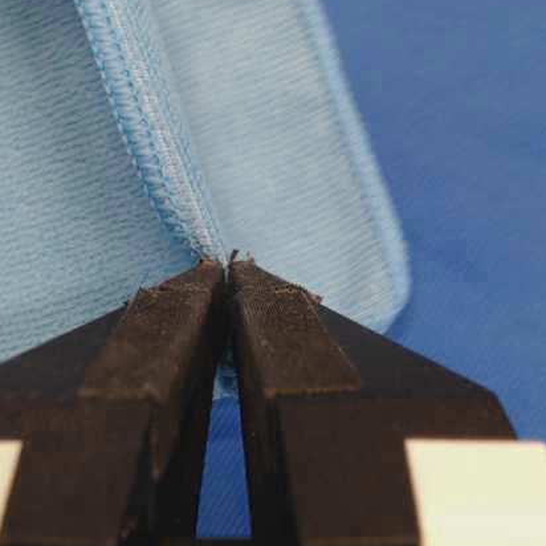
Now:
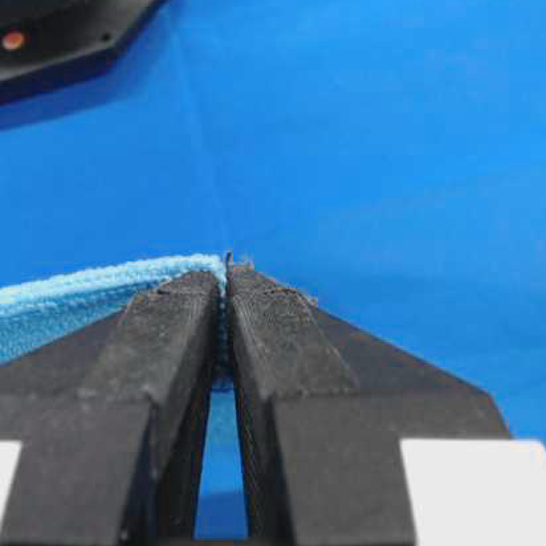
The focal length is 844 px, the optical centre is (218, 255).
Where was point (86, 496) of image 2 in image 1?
on the gripper
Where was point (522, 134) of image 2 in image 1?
out of view
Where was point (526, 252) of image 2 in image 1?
out of view
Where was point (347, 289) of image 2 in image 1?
out of view
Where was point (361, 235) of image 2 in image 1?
out of view
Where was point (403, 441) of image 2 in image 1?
on the gripper
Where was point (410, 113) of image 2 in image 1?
out of view
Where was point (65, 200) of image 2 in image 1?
out of view
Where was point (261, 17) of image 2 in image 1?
out of view
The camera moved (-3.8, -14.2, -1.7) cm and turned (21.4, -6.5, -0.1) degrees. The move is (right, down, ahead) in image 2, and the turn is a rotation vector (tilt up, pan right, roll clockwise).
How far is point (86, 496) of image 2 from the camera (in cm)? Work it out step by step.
Match in image 1: it moves with the camera, so can't triangulate
Depth by eye ~ 7.1 cm
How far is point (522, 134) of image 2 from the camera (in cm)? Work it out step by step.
Match in image 1: out of view, so can't triangulate
Depth by eye ~ 31.7 cm
